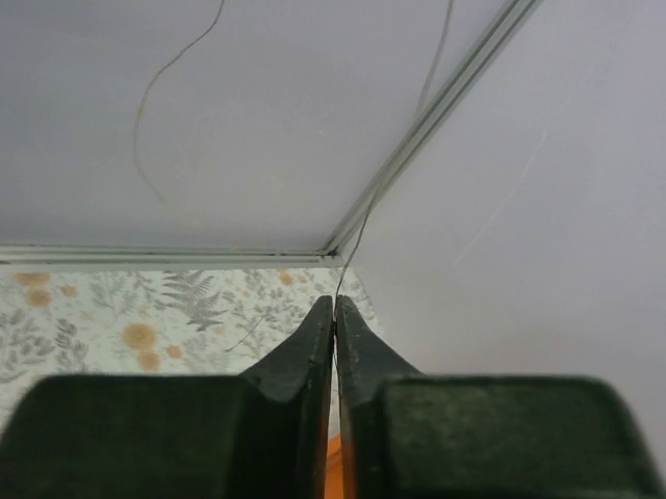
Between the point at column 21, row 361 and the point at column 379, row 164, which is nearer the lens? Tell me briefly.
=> Looks like the point at column 21, row 361.
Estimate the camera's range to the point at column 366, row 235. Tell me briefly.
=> About 90.9 cm.
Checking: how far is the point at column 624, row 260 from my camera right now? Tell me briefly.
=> That's 52.0 cm.
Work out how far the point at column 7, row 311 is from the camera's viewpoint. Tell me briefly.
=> It's 52.9 cm away.
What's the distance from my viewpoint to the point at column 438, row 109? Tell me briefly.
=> It's roughly 72.8 cm from the lens.
